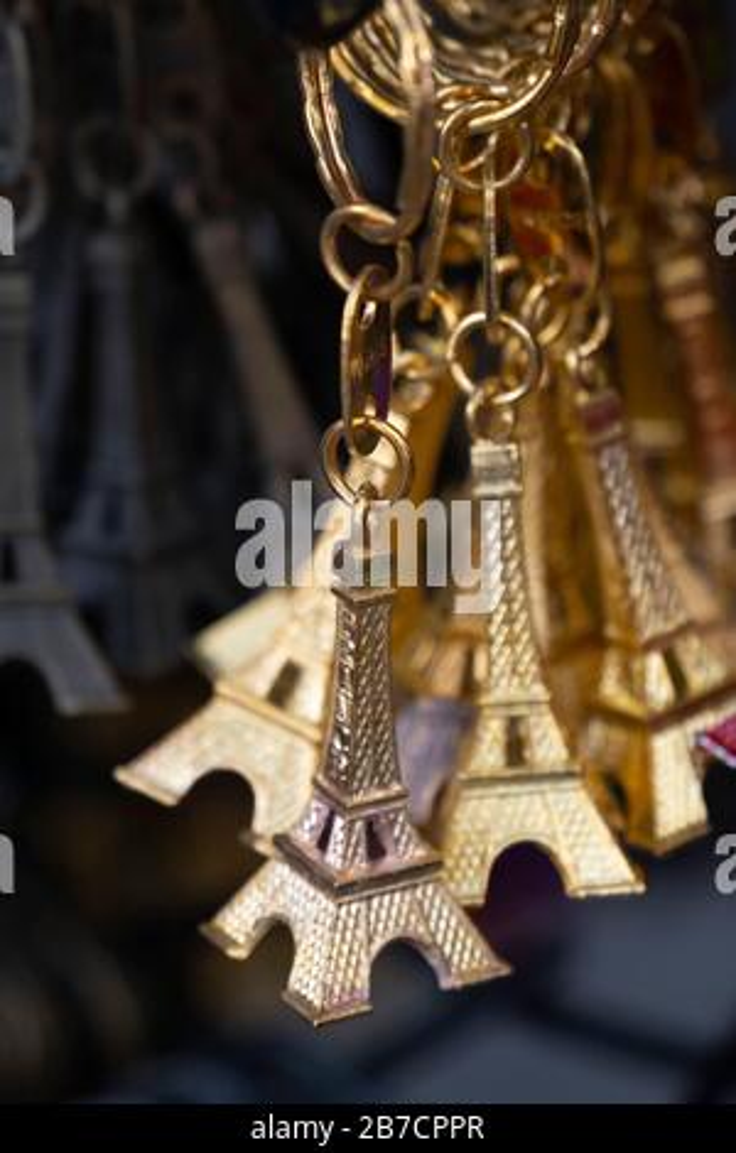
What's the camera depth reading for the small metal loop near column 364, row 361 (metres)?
0.274
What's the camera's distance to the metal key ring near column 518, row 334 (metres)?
0.284
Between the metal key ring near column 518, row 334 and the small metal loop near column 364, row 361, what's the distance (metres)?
0.017
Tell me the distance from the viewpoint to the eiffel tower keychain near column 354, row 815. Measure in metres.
0.278
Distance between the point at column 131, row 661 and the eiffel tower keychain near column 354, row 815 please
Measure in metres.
0.090
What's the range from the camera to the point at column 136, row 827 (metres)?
0.349
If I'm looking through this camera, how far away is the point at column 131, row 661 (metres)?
0.364
